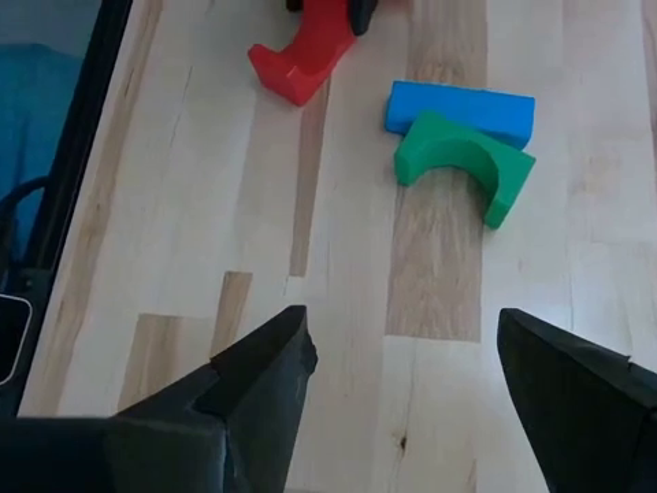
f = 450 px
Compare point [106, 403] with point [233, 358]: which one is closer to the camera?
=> point [233, 358]
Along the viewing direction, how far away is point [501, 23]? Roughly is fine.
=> 254mm
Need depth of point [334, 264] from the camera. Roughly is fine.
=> 232mm
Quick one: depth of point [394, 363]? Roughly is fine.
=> 212mm
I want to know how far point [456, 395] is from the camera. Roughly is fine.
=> 203mm
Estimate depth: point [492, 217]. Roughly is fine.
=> 210mm
